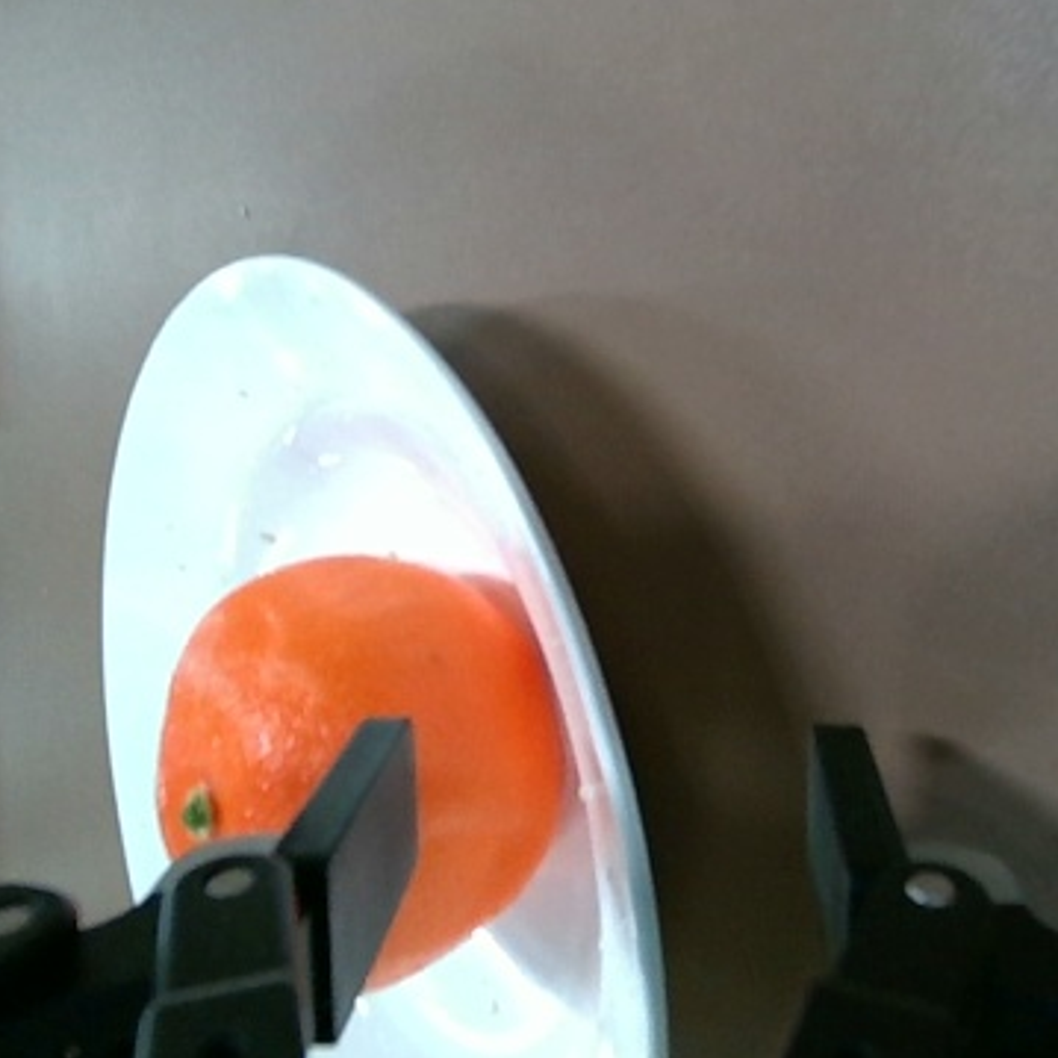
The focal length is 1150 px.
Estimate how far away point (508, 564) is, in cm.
19.3
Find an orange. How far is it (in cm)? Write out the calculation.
Location: (325, 643)
Edge pixels: (192, 634), (537, 861)
Span in pixels = √((537 − 192)² + (861 − 634)²) = 413 px
Physical span ≈ 7.0 cm
Depth = focal length × physical span ÷ span in pixels = 1150 × 7.0 ÷ 413 = 19.5 cm
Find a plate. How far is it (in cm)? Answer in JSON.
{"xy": [293, 428], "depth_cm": 25.8}
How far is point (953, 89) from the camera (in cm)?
15.0
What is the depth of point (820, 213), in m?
0.168
